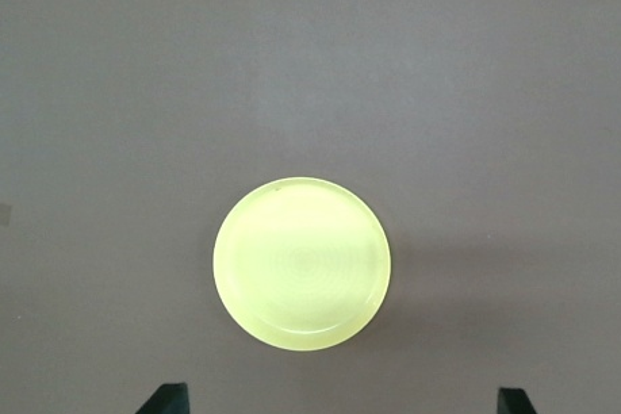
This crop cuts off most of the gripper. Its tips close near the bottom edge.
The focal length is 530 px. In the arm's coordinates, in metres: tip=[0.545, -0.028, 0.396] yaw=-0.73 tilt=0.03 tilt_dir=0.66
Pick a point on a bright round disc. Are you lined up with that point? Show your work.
Bright round disc: at (302, 256)
Where the gripper would land: (366, 232)
Error right in the image ≈ -0.069 m
Error up in the image ≈ -0.025 m
Image right, in the arm's axes = (cos(yaw), sin(yaw)) = (cos(-0.73), sin(-0.73)) = (0.745, -0.667)
Image up, in the arm's axes = (-sin(yaw), cos(yaw)) = (0.667, 0.745)
Move = error right * image right + error up * image up = -0.069 * (0.745, -0.667) + (-0.025) * (0.667, 0.745) = (-0.068, 0.027) m
Target = tip + move = (0.545, -0.028) + (-0.068, 0.027) = (0.477, -0.001) m
Length of the move = sqrt((-0.068)^2 + 0.027^2) = 0.073 m
Lined up (within 0.02 m)? 0.073 >= 0.02, so no
